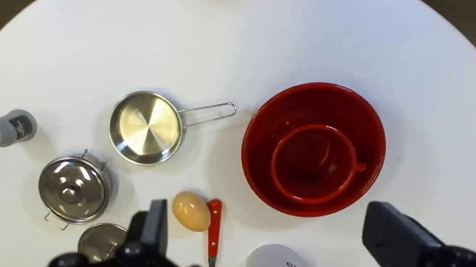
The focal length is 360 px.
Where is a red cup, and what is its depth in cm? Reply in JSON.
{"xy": [314, 163], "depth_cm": 47.2}
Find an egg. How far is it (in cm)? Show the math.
Location: (191, 211)
Edge pixels: (175, 195), (207, 227)
Span in pixels = sqrt((207 - 175)^2 + (227 - 195)^2) = 45 px
Real span ≈ 6.2 cm
Distance = focal length * real span / span in pixels = 360 * 6.2 / 45 = 49.6 cm
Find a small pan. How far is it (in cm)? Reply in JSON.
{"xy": [145, 128], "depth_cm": 48.4}
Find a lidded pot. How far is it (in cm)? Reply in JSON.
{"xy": [73, 189], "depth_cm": 49.1}
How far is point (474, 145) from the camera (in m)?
0.453
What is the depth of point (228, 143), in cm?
48.9
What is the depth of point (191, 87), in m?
0.472
